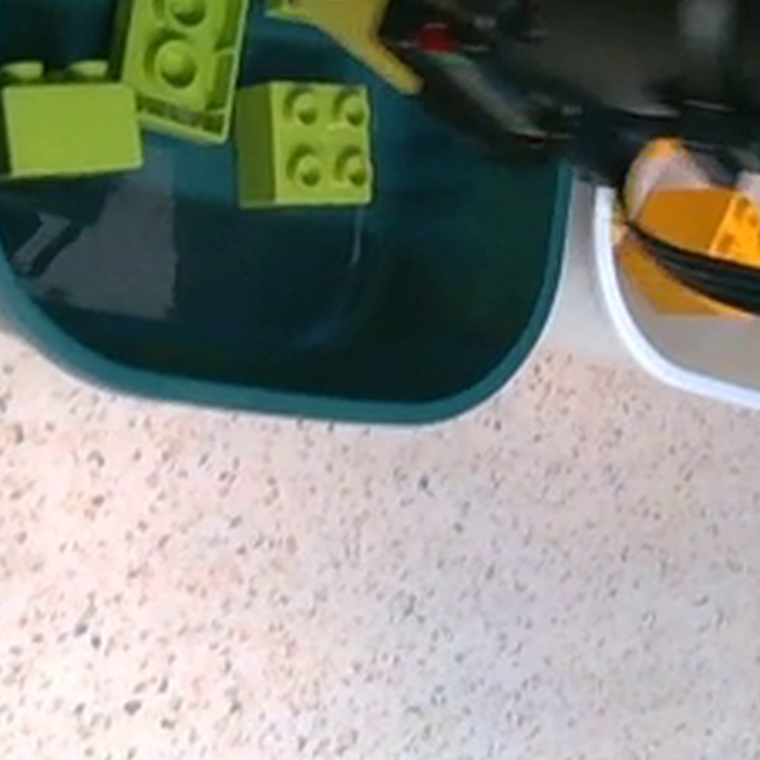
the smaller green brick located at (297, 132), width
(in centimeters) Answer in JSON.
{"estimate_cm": 3.6}

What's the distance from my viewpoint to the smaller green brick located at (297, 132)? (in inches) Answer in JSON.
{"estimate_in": 13.5}

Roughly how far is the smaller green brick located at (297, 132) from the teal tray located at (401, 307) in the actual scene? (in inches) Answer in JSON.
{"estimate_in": 2.4}

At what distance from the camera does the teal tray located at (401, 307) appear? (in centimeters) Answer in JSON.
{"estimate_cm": 37.3}

